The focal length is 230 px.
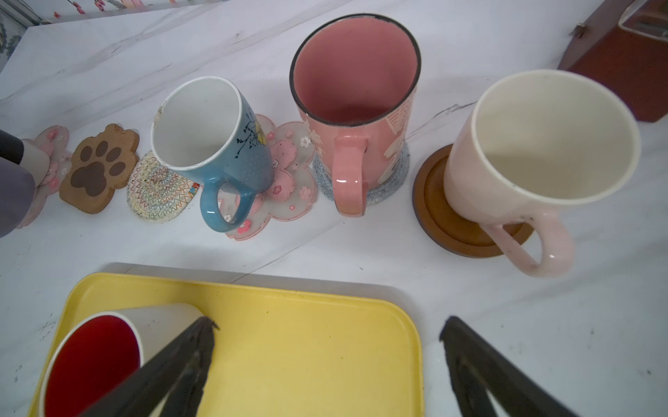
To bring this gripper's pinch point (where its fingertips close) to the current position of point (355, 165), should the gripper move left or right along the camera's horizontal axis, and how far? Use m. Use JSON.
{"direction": "right", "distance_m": 0.020}

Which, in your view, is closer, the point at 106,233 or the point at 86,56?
the point at 106,233

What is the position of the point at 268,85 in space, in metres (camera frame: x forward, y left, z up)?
(0.327, 0.078, 0.147)

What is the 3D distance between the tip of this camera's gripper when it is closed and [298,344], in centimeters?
15.1

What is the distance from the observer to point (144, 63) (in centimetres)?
39.0

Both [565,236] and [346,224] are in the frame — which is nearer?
[565,236]

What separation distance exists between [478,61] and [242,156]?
293 mm

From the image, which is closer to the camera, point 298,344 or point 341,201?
point 341,201

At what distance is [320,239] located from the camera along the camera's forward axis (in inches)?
9.80

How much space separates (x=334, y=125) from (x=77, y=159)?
41.9 cm

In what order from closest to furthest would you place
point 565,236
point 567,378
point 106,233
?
point 565,236, point 567,378, point 106,233

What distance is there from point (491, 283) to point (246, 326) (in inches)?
9.21

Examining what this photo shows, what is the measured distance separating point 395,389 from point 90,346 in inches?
9.86

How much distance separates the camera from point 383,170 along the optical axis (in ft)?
0.686

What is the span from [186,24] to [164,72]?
97 mm

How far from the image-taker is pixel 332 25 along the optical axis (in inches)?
6.67

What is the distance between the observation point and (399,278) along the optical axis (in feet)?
0.735

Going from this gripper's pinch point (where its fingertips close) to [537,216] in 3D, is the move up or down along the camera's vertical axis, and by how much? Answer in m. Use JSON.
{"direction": "up", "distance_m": 0.040}

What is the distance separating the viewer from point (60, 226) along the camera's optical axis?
12.46 inches

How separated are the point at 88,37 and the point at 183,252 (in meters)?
0.479

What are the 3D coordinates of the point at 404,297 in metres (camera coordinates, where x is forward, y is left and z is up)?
(0.218, -0.075, -0.088)

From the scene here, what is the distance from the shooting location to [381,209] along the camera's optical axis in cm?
24.7

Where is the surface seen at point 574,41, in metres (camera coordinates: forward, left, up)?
(0.254, -0.273, 0.159)

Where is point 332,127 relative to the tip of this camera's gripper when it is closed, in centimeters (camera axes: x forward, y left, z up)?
(4.9, -0.6, 9.1)

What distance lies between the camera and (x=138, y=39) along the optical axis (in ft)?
1.356

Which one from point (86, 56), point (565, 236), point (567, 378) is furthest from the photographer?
point (86, 56)

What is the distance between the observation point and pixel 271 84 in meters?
0.327
